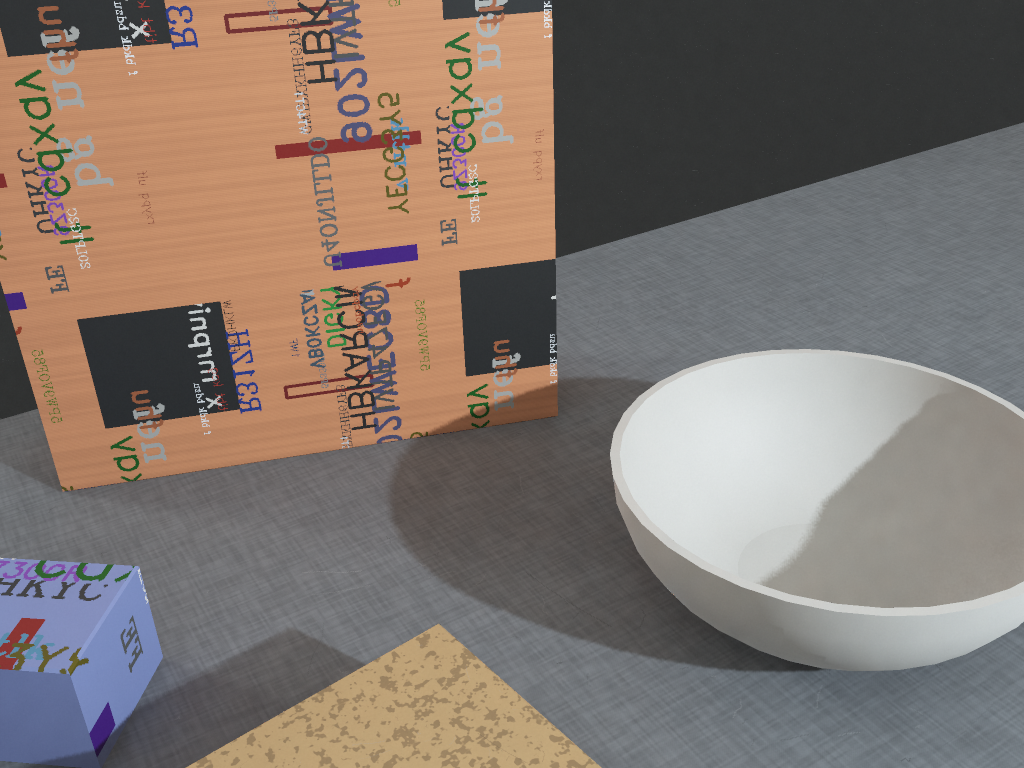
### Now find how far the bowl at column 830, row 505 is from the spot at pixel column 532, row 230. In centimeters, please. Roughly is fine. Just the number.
15

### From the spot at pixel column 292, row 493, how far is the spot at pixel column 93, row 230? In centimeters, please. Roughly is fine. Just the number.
12

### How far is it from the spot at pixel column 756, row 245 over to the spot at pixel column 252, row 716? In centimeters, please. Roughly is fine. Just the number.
38

